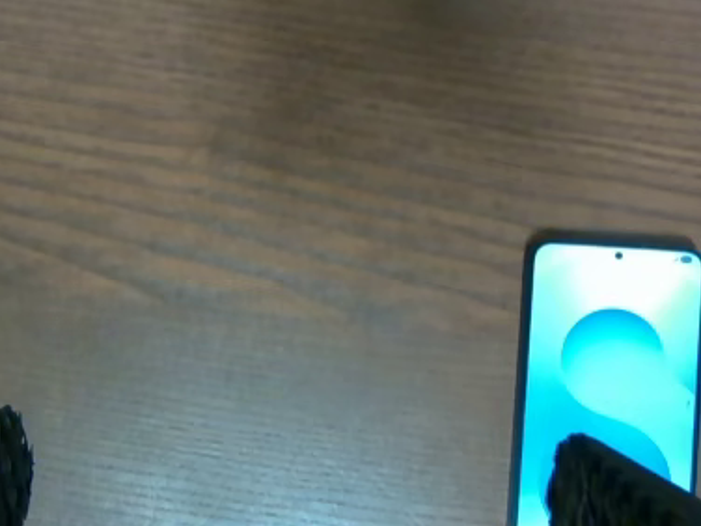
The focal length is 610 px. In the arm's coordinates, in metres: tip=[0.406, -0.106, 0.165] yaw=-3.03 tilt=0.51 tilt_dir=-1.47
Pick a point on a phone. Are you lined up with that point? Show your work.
Phone: at (612, 316)
Where the gripper would land: (283, 354)
Gap right in the picture ≈ 0.140 m
Gap up in the picture ≈ 0.020 m
Picture right, in the arm's axes = (cos(yaw), sin(yaw)) = (cos(-3.03), sin(-3.03)) = (-0.994, -0.111)
Picture up, in the arm's axes = (-sin(yaw), cos(yaw)) = (0.111, -0.994)
Move = gap right × picture right + gap up × picture up = 0.140 × (-0.994, -0.111) + 0.020 × (0.111, -0.994) = (-0.137, -0.035) m
Target = tip + move = (0.406, -0.106) + (-0.137, -0.035) = (0.269, -0.141) m
Length of the move = √((-0.137)² + (-0.035)²) = 0.141 m
Lined up (within 0.02 m)? 0.141 ≥ 0.02, so no
